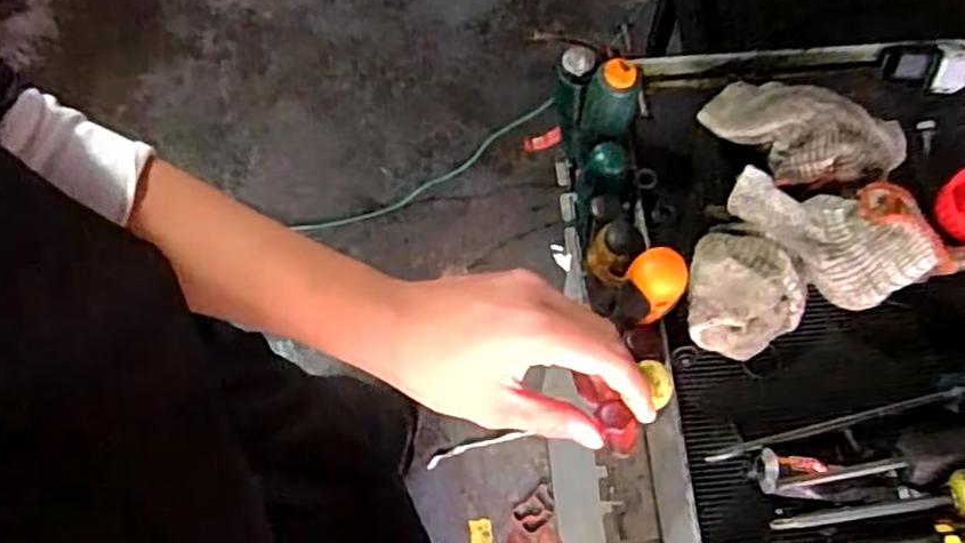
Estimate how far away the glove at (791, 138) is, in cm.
44.9
